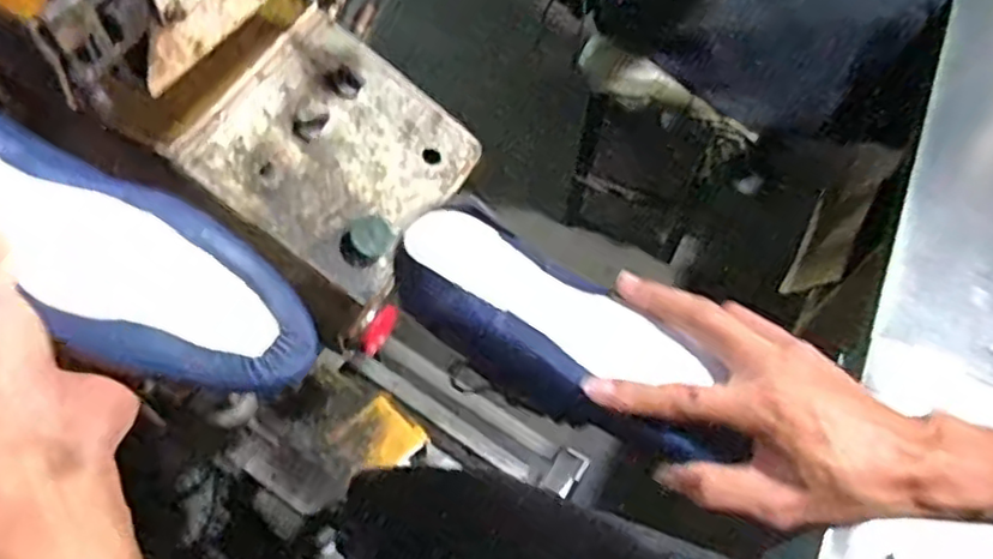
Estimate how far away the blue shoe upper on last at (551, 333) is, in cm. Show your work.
Edges: (400, 239), (744, 459)
Actual span ≈ 24.7 cm
Span in the image = √((744 − 400)² + (459 − 239)²) = 408 px
Focal length ≈ 760 px
Depth = focal length × actual span / span in the image = 760 × 24.7 / 408 = 46.0 cm
